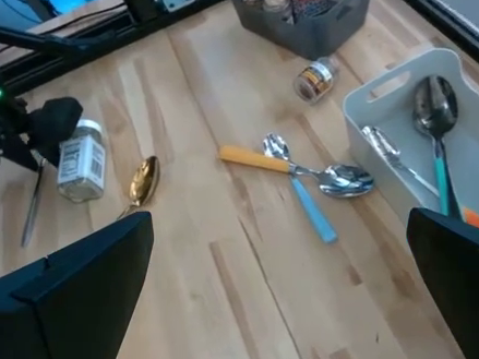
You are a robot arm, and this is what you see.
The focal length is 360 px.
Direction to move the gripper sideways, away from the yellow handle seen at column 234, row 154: right.
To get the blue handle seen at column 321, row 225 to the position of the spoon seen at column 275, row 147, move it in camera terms 4.5 cm left, 8.5 cm up and 5.8 cm forward.
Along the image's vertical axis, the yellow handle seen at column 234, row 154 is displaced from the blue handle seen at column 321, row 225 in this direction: up.
